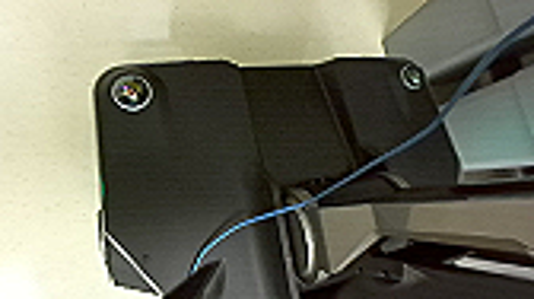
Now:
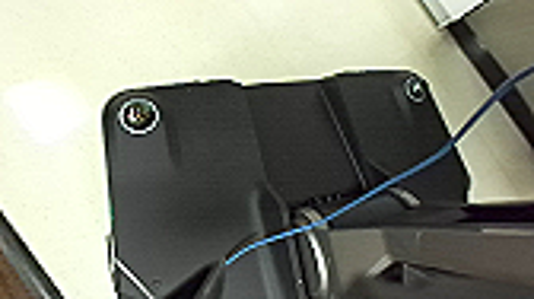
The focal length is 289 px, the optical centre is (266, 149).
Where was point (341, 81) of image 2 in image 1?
[339, 66]
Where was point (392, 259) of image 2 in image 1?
[380, 233]
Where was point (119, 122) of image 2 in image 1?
[111, 99]
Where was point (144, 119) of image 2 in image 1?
[137, 96]
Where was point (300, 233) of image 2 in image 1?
[291, 212]
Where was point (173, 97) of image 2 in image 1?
[167, 75]
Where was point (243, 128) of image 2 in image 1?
[237, 109]
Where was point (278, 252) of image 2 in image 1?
[268, 232]
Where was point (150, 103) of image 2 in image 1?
[144, 80]
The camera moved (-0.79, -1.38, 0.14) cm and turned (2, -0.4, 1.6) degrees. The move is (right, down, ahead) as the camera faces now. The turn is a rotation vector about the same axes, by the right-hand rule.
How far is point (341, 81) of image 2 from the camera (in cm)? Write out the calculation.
Match in image 1: (339, 66)
Lens distortion: small
Corrected for the turn = (339, 66) rotated by (-2, 0.4, -1.6) degrees = (338, 75)
Disparity in y = 75 - 81 = -6 px, too small to triangulate
Estimated depth: about 56.0 cm
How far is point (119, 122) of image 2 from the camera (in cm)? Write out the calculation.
Match in image 1: (111, 99)
Lens distortion: small
Corrected for the turn = (111, 99) rotated by (-2, 0.4, -1.6) degrees = (113, 114)
Disparity in y = 114 - 122 = -8 px, too small to triangulate
Estimated depth: about 41.3 cm
